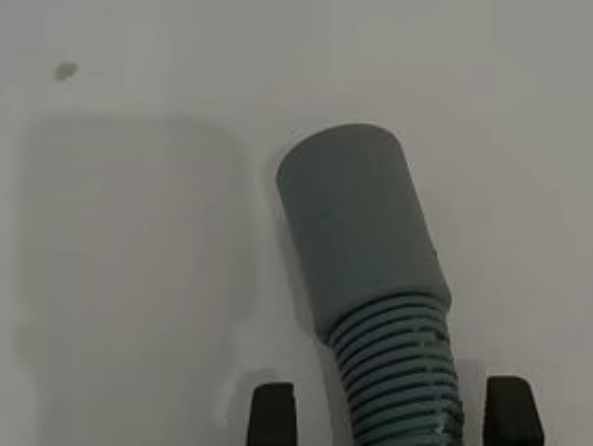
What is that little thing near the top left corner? It's a small brownish spot or speck on the pale surface.
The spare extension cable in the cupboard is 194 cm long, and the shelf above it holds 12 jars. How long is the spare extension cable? The spare extension cable is 194 cm long.
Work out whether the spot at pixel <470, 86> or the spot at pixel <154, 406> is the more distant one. The spot at pixel <470, 86>
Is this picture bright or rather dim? Rather dim.
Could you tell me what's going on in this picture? A ribbed hose with a smooth cuff on its end reaches up from the bottom of the picture against a plain, pale surface. Two dark gripper fingers poke in at the bottom edge, one on each side of it. A soft shadow falls across the left side, and there's a small brownish mark on the surface.
